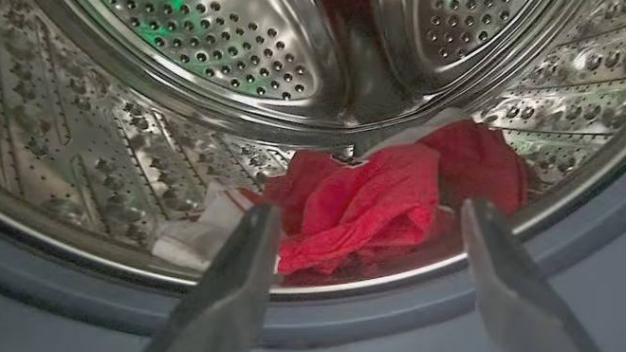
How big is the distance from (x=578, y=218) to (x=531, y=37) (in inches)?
12.05

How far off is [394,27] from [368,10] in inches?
1.21

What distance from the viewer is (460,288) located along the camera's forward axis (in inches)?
7.50

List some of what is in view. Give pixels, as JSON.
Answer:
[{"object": "steel drum", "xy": [157, 1]}]

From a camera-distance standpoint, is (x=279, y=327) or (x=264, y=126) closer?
(x=279, y=327)

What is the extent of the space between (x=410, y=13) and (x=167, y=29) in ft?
0.800

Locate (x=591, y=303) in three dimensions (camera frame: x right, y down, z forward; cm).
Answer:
(9.0, 4.1, 13.8)

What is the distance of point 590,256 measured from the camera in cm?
14.7

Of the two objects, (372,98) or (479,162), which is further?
(372,98)

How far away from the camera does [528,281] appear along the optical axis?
7.3cm

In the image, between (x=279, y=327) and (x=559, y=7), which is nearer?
(x=279, y=327)

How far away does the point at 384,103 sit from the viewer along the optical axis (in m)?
0.516

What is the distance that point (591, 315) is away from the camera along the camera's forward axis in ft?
0.447

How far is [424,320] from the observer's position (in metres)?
0.188

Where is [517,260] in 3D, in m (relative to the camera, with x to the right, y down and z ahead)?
(0.036, 0.015, 0.079)

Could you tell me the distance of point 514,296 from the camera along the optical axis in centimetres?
7.1

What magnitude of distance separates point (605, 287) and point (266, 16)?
412 millimetres

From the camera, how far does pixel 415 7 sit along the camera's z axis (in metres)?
0.450
